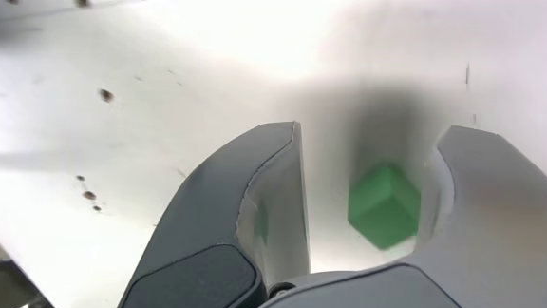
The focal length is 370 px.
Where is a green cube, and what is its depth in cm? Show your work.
Location: (385, 200)
Edge pixels: (360, 178), (407, 236)
Size in the image = √((407 − 360)² + (236 − 178)²) = 75 px
Real size ≈ 5.4 cm
Depth = focal length × real size / size in the image = 370 × 5.4 / 75 = 26.6 cm
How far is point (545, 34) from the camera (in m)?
0.21
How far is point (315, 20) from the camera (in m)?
0.23
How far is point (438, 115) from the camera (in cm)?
24.8
